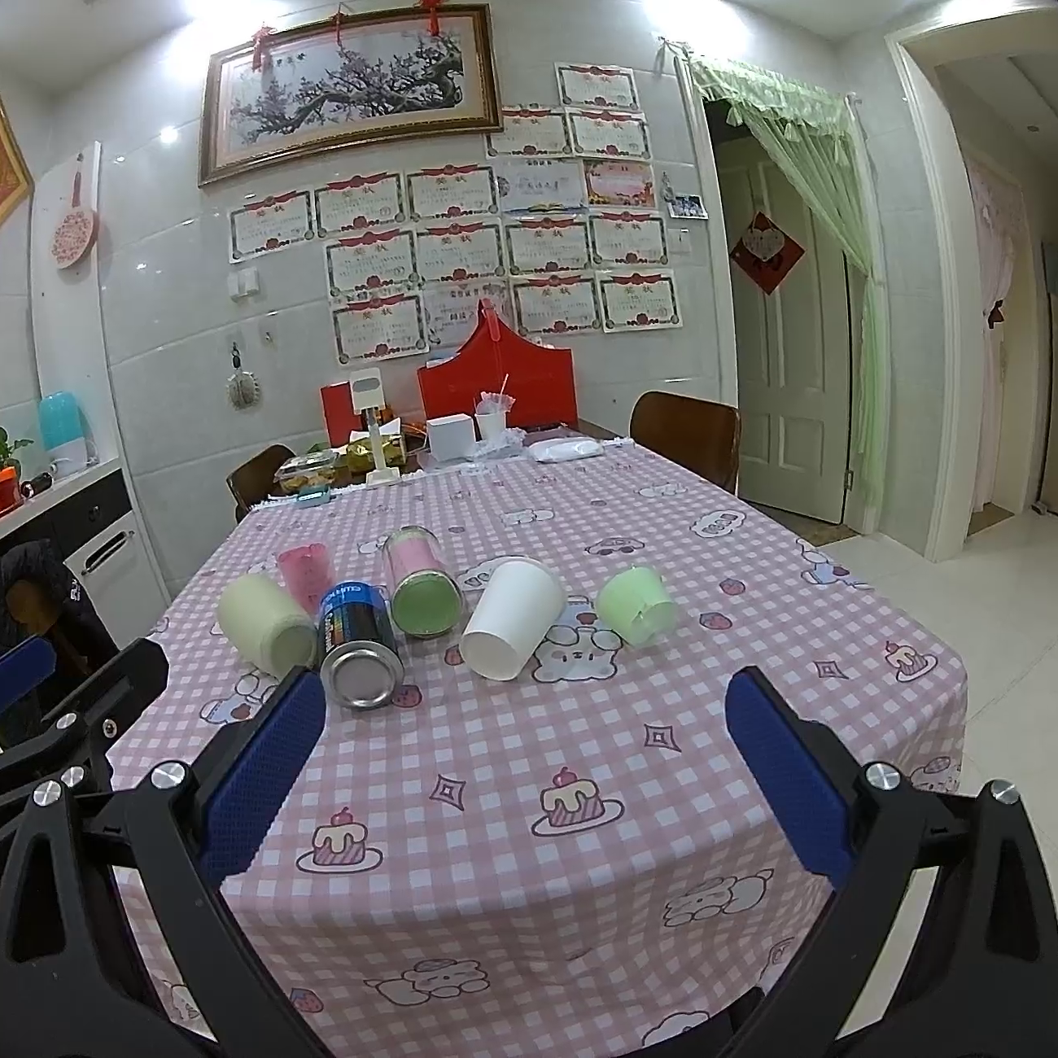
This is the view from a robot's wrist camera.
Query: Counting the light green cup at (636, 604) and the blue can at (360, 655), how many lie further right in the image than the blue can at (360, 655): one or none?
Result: one
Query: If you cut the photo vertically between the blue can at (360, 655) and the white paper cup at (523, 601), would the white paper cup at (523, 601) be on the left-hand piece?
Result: no
